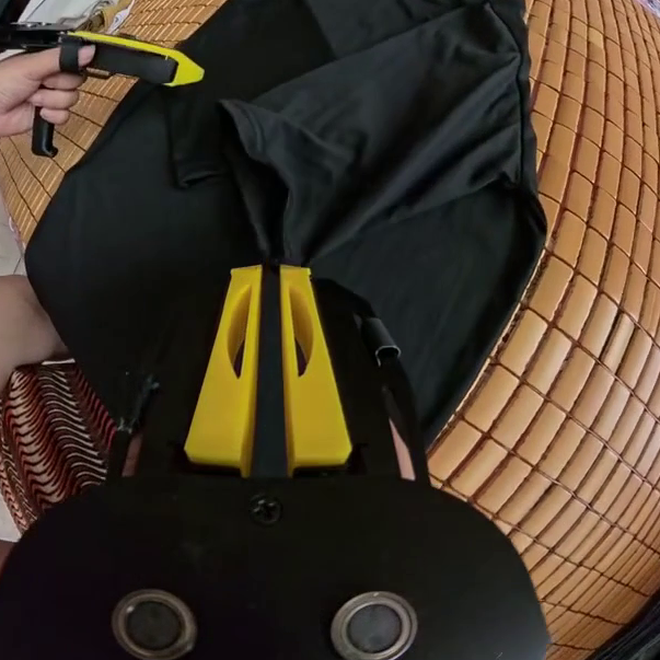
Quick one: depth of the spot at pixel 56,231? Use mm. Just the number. 282
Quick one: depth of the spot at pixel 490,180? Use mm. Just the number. 204
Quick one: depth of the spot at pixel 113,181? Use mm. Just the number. 271
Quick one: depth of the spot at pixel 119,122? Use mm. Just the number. 271
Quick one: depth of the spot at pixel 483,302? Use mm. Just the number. 207
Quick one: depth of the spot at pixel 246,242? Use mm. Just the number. 241
